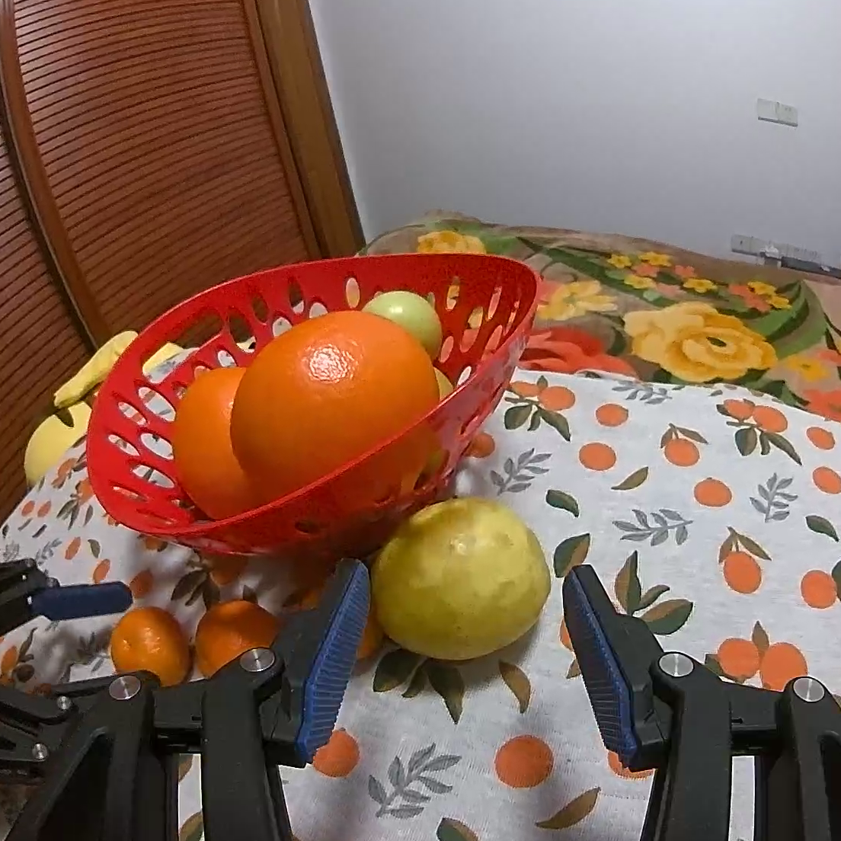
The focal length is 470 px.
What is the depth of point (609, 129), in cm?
151.7
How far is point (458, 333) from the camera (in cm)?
27.1
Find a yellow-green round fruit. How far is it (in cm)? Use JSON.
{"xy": [462, 573], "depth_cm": 14.8}
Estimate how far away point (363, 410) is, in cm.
14.4
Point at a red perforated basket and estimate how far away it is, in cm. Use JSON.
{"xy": [484, 298], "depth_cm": 25.2}
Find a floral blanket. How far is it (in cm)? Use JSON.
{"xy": [653, 311], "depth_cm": 89.5}
